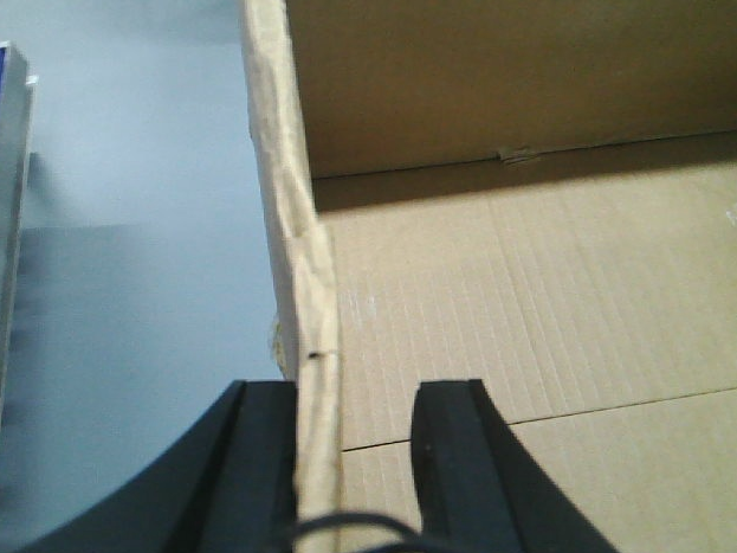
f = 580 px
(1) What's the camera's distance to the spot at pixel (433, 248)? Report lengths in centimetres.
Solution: around 33.4 cm
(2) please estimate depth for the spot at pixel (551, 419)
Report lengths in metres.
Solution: around 0.301 m
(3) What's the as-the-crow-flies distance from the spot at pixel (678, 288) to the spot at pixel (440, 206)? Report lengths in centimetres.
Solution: around 14.6 cm
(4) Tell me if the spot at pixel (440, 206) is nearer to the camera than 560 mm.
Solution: yes
